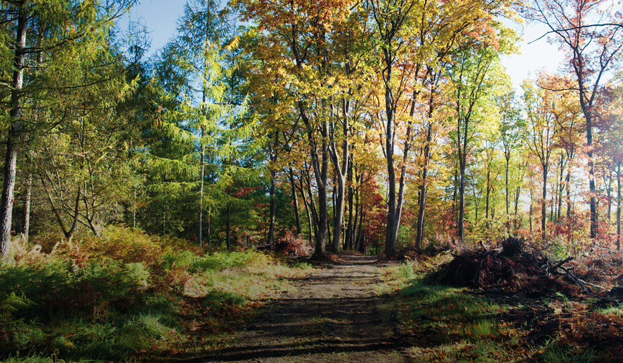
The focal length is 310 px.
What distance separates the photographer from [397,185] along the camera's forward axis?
3666 centimetres

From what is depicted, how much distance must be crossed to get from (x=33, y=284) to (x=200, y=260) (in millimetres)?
4420

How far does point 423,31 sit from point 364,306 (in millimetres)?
13953

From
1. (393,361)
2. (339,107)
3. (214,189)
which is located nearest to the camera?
(393,361)

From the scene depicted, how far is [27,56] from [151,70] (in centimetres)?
1305

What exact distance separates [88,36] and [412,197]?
96.5ft

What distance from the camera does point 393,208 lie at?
586 inches

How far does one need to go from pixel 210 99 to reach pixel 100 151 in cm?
577

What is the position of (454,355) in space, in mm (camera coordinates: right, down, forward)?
(1941, 2371, 4168)

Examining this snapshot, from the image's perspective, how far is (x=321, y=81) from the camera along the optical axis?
13.0 metres

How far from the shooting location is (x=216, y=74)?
13336mm

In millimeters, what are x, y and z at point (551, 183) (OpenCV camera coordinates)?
(23130, 226, 29516)

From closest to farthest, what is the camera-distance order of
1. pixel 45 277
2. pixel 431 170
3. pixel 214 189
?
pixel 45 277, pixel 214 189, pixel 431 170

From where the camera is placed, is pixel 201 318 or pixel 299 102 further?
pixel 299 102

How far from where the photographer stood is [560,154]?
28.4m

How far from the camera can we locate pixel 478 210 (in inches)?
1422

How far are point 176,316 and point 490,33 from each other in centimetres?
1935

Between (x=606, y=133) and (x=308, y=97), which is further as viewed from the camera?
(x=606, y=133)

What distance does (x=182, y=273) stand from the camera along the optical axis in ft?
23.5

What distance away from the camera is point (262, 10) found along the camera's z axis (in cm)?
1186

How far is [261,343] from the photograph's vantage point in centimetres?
471

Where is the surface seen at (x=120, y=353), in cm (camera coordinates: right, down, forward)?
(-256, 230, 411)

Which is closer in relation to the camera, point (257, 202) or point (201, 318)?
point (201, 318)
